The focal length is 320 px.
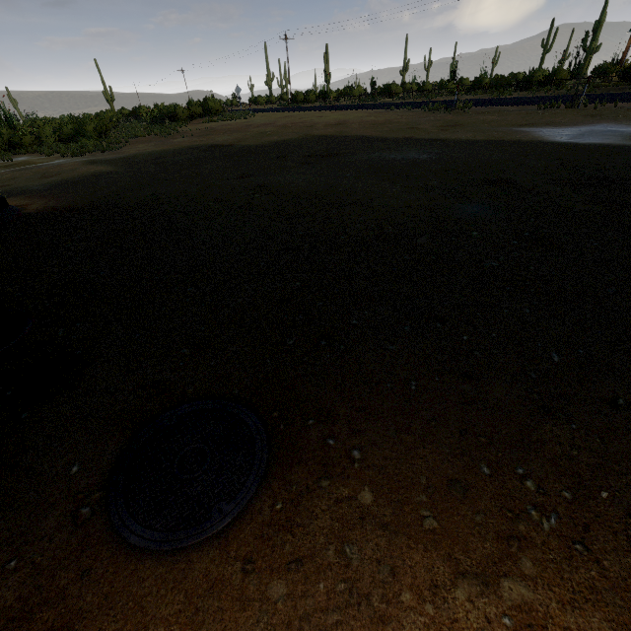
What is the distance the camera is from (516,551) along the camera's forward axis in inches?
52.6

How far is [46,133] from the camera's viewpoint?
915 inches

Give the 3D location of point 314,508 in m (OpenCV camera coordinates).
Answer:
(-0.01, 0.94, 1.54)

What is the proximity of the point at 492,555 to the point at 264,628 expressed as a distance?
0.97 metres

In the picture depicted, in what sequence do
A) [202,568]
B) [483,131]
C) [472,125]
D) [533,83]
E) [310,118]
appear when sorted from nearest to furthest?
[202,568]
[483,131]
[472,125]
[310,118]
[533,83]

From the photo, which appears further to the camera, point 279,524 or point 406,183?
point 406,183

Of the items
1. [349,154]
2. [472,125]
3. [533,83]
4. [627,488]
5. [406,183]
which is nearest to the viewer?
[627,488]

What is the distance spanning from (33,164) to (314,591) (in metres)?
22.1

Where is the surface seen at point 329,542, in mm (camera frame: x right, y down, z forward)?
(64, 1022, 1419)

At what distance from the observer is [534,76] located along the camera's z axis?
26.1 m

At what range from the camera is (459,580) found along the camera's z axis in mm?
1258

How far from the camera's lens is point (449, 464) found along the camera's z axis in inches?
65.8

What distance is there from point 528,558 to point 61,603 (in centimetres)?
195

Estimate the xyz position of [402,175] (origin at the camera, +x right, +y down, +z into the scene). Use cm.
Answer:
(196, -315, 707)

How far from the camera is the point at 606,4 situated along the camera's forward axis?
3709 cm

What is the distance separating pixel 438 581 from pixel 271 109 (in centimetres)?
4602

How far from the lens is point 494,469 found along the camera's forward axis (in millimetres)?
1644

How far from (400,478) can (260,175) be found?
27.3 feet

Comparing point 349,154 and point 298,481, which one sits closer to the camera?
point 298,481

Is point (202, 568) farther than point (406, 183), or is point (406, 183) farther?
point (406, 183)

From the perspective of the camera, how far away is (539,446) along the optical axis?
172cm

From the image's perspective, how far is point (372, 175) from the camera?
7133 millimetres

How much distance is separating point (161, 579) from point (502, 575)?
55.9 inches
